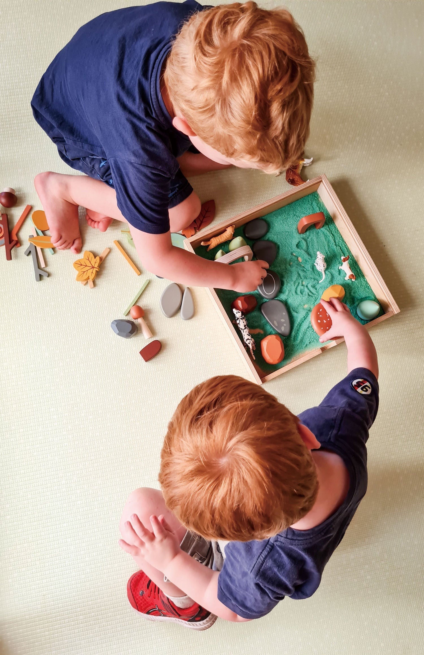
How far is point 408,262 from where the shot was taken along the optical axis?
3.04 ft

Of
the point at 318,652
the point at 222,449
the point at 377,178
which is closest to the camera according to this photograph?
the point at 222,449

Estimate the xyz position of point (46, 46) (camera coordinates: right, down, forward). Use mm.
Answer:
(-368, -626, 984)

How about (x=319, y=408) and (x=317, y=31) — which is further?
(x=317, y=31)

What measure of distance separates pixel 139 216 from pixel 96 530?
1.93 ft

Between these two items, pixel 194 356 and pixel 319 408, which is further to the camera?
pixel 194 356

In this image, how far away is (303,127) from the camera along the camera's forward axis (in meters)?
0.51

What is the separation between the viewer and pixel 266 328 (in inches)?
33.9

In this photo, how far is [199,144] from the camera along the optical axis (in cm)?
58

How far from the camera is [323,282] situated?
0.87m

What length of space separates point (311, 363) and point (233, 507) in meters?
0.52

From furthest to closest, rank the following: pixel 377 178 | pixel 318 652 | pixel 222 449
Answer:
pixel 377 178 → pixel 318 652 → pixel 222 449

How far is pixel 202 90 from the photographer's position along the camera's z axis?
484mm

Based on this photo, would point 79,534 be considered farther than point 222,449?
Yes

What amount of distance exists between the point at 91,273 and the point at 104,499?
0.44m

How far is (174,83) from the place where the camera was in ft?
1.70

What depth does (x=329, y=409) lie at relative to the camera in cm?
63

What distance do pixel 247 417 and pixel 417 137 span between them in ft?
2.83

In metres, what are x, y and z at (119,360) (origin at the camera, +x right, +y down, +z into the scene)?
(-0.19, 0.07, 0.89)

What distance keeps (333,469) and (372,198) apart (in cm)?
63

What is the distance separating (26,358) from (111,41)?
0.59m

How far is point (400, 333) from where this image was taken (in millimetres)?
895

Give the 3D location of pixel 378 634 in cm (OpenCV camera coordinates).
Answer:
(31, 57, 81)
